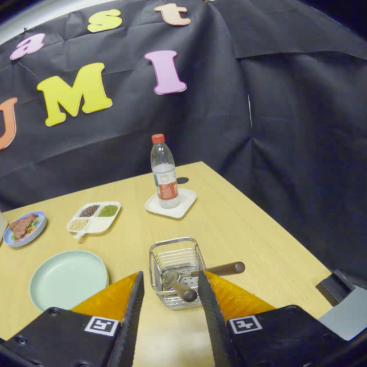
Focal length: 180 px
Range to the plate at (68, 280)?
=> About 28.1 centimetres.
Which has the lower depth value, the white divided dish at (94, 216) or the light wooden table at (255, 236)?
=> The light wooden table.
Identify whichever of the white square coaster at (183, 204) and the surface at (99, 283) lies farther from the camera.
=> The white square coaster at (183, 204).
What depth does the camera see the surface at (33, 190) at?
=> About 73.4 centimetres.
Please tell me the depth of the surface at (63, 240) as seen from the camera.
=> About 42.1 centimetres.
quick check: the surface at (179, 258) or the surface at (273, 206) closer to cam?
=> The surface at (179, 258).
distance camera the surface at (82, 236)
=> About 43.5 centimetres.
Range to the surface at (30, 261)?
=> About 32.5 centimetres.
